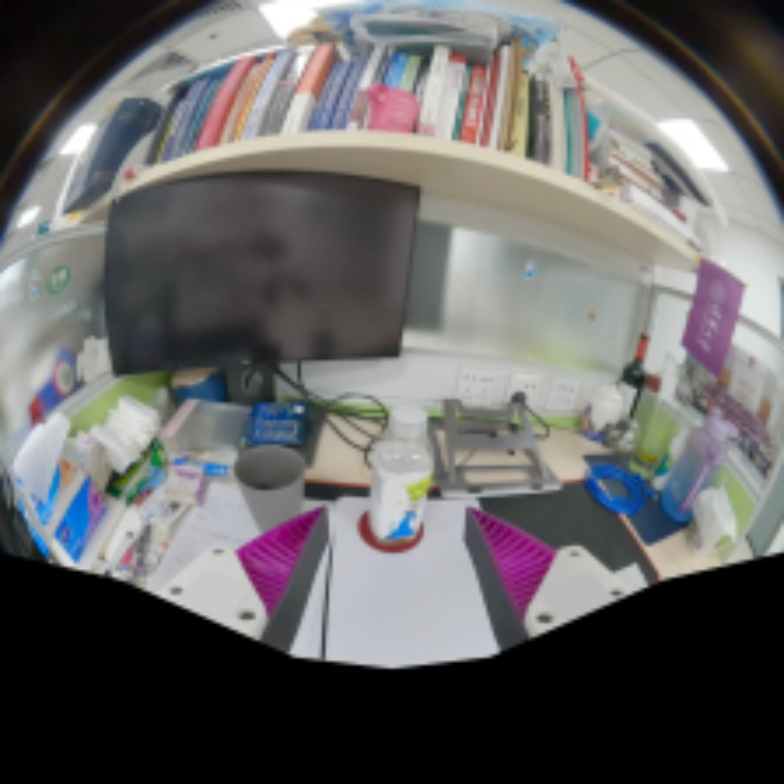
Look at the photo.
How far off is the metal rack at (x=484, y=439) from the small white bottle at (x=397, y=484) (mm)? A rough figure will do. 281mm
Compute the depth of the white sheet at (x=393, y=624) in camera coordinates. [mm] A rough figure will do. 252mm
The metal rack at (x=484, y=439) or the black monitor at (x=264, y=274), farther from camera? the metal rack
Which one is deeper in the image, the dark cup at (x=271, y=467) or the small white bottle at (x=397, y=484)? the dark cup
